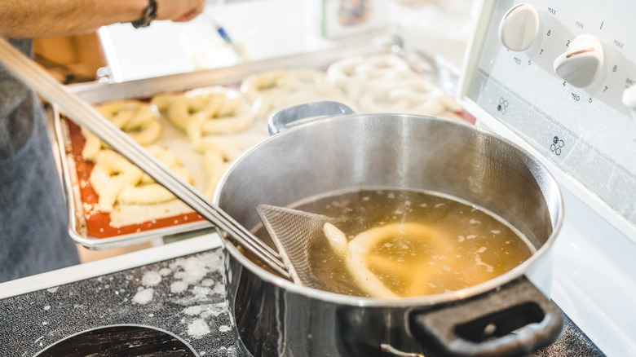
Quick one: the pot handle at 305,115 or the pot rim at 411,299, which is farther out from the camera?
the pot handle
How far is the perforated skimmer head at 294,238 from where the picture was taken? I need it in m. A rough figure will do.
0.67m
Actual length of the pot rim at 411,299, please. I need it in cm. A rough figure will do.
23cm
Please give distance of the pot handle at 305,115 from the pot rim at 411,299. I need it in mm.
313mm
